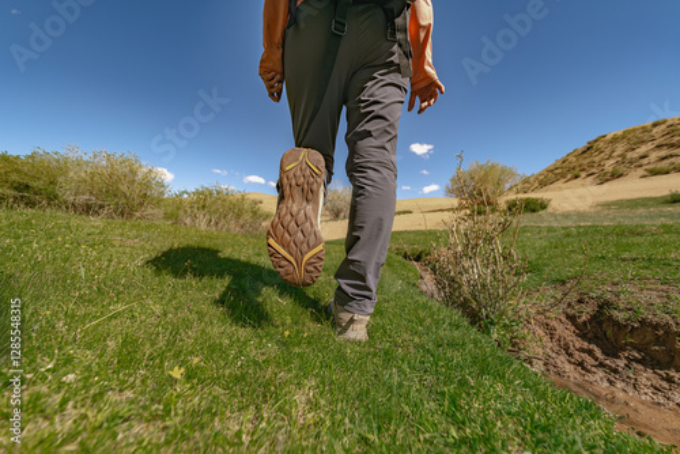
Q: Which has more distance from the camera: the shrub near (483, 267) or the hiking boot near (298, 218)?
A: The shrub
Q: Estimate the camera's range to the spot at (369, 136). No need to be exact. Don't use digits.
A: Seventy-two centimetres
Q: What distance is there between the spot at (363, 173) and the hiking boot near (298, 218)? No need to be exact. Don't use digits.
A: Nineteen centimetres
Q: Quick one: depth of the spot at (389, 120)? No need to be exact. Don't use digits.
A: Seventy-two centimetres
